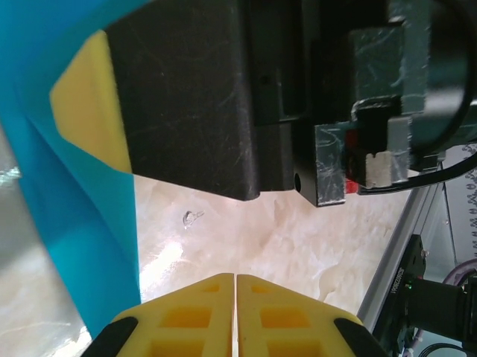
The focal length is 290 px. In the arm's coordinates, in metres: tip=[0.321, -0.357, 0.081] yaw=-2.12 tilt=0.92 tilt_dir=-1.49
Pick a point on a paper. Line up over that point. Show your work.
Paper: pixel (67, 223)
Going straight down, the gripper lands at: (138, 256)
Offset right in the image ≈ -0.031 m
Offset up in the image ≈ 0.018 m
Image right, in the arm's axes = (cos(yaw), sin(yaw)) = (cos(-2.12), sin(-2.12)) = (-0.522, -0.853)
Image up, in the arm's axes = (-sin(yaw), cos(yaw)) = (0.853, -0.522)
Move = offset right * image right + offset up * image up = -0.031 * (-0.522, -0.853) + 0.018 * (0.853, -0.522) = (0.032, 0.017) m
New position = tip + move = (0.321, -0.357) + (0.032, 0.017) = (0.353, -0.340) m
Length of the move = sqrt(0.032^2 + 0.017^2) = 0.036 m
Already lined up (within 0.02 m)? 0.036 >= 0.02, so no
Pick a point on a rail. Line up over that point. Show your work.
Rail: pixel (403, 244)
Going straight down, the gripper lands at: (138, 256)
Offset right in the image ≈ 0.386 m
Offset up in the image ≈ -0.041 m (measured parallel to the ground, though from here the point appears above the landing spot)
Image right, in the arm's axes = (cos(yaw), sin(yaw)) = (cos(-2.12), sin(-2.12)) = (-0.522, -0.853)
Image up, in the arm's axes = (-sin(yaw), cos(yaw)) = (0.853, -0.522)
Move = offset right * image right + offset up * image up = 0.386 * (-0.522, -0.853) + (-0.041) * (0.853, -0.522) = (-0.236, -0.308) m
New position = tip + move = (0.321, -0.357) + (-0.236, -0.308) = (0.085, -0.665) m
Length of the move = sqrt((-0.236)^2 + (-0.308)^2) = 0.388 m
Already lined up (within 0.02 m)? 0.388 >= 0.02, so no
